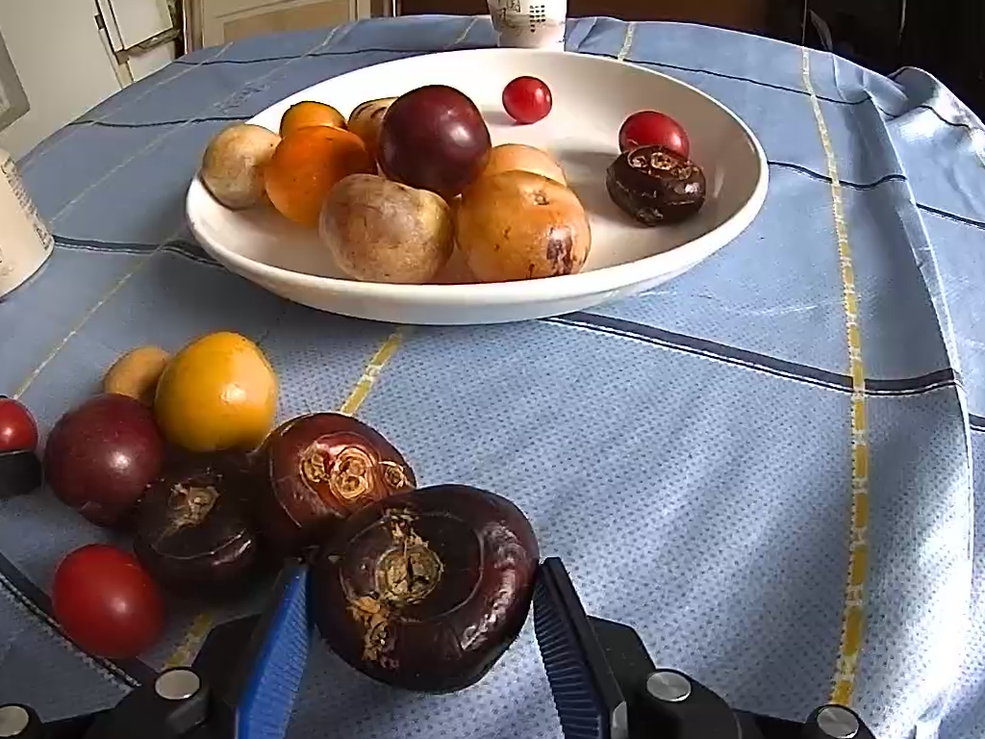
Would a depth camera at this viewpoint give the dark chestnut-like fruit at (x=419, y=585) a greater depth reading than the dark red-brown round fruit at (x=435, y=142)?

no

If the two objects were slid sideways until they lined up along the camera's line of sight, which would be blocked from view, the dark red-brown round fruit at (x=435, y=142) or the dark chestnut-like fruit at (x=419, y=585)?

the dark red-brown round fruit

